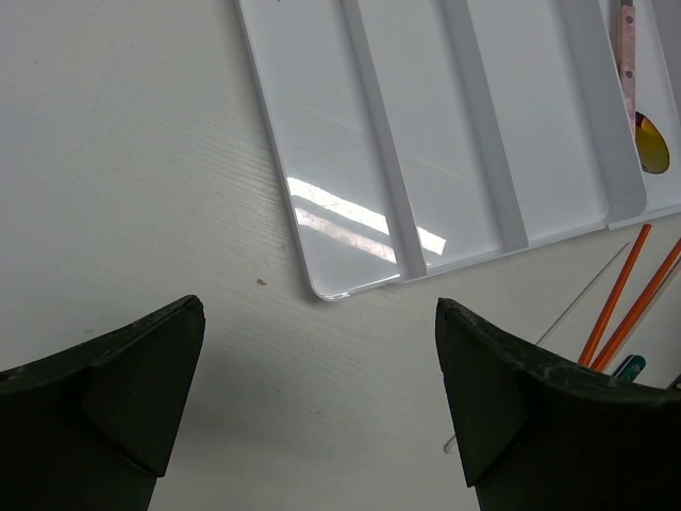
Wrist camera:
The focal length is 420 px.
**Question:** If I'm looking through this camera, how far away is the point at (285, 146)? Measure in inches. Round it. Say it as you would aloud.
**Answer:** Twelve inches.

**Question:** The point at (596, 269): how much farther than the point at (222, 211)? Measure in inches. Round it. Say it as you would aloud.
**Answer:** Two inches.

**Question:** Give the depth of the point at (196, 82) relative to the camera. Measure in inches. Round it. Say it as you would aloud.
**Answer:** Twelve inches.

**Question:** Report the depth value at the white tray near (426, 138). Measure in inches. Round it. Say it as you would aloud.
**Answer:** Thirteen inches.

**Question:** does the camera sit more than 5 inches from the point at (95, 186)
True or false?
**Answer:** True.

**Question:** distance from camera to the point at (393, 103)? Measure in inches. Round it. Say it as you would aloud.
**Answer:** Thirteen inches.

